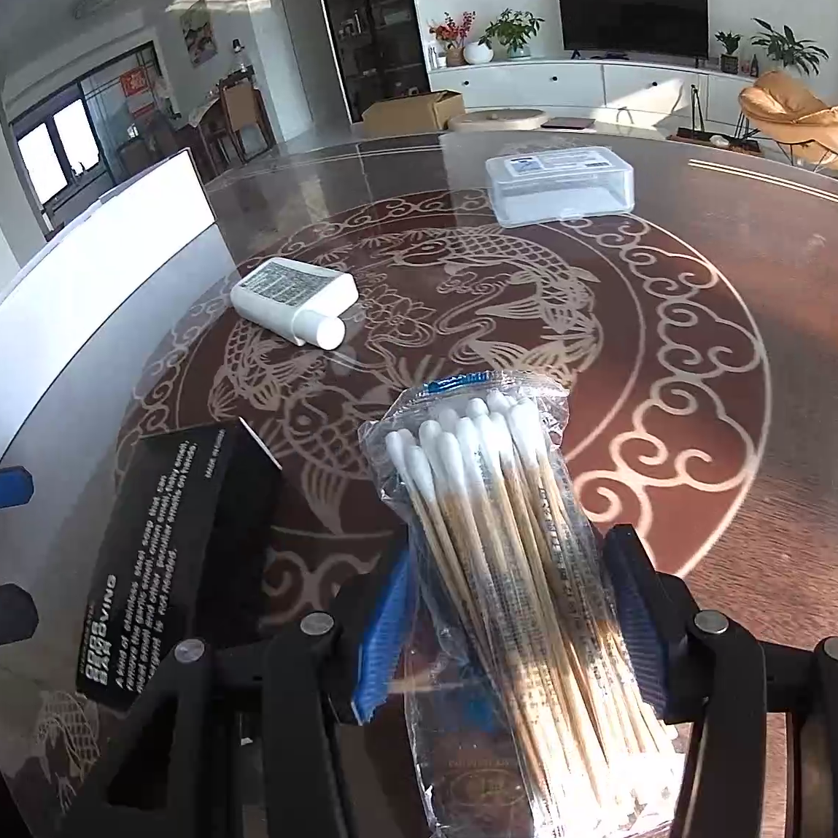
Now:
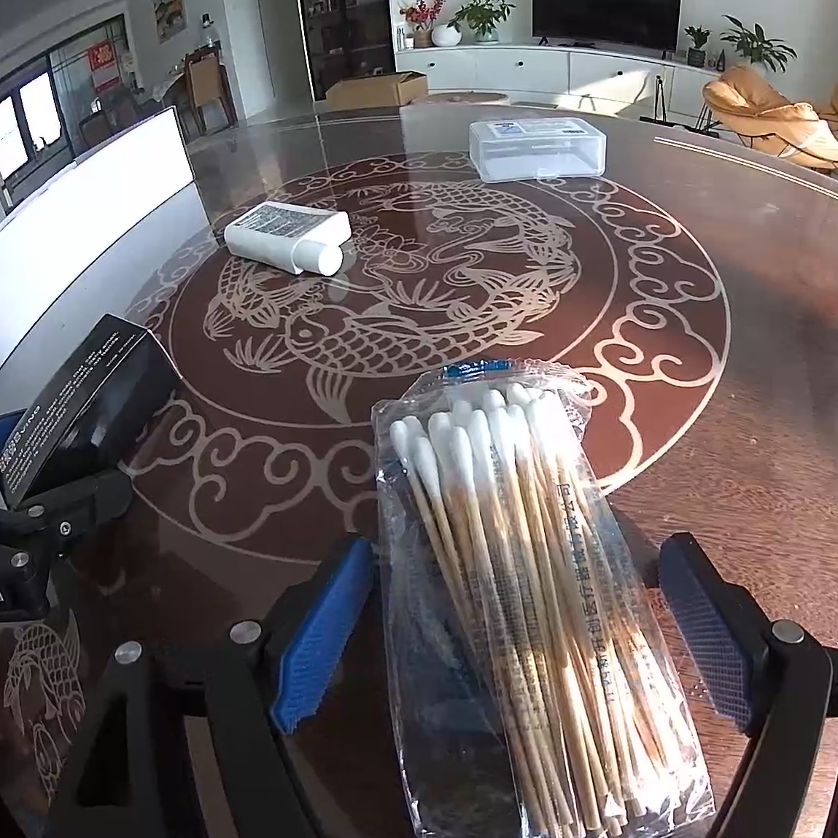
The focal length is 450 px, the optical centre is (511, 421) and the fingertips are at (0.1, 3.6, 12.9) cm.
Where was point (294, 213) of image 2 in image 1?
[299, 273]
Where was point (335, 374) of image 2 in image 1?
[330, 473]
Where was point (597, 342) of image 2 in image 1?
[615, 436]
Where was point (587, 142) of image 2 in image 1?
[613, 175]
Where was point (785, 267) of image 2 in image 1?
[830, 311]
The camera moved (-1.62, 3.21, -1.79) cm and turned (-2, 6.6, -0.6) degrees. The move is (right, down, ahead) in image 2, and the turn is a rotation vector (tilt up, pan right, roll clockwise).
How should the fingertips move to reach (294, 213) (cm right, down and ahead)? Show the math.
Same point in image 1: (299, 273)
Lens distortion: too large to triangulate
Estimated depth ≈ 23.2 cm
Right of the camera ≈ -13.4 cm
Down from the camera ≈ -12.8 cm
From the fingertips = (right, down, depth) - fingertips = (-13.4, -12.8, 23.2) - (0.1, 3.6, 12.9) = (-13.5, -16.4, 10.3) cm
If I closed now, would that point be between the fingertips? no
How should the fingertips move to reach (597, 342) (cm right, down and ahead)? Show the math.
Same point in image 1: (615, 436)
Lens distortion: small
With the camera's turn undone = (615, 436) rotated by (2, -6.6, 0.6) degrees = (561, 421)
Shift in y = 421 - 342 = 79 px
Pixels from centre = 421 - 421 = 0 px
Depth = (focal length * move down - pixels from centre * move ahead) / shift = (450 * 3.21 - 0 * (-1.79)) / 79 = (1444.5 - 0) / 79 = 1444.5 / 79 = 18.3 cm
Right of the camera ≈ 3.6 cm
Down from the camera ≈ -3.3 cm
From the fingertips = (right, down, depth) - fingertips = (3.6, -3.3, 18.3) - (0.1, 3.6, 12.9) = (3.5, -6.9, 5.4) cm
If I closed now, would that point be between the fingertips? no
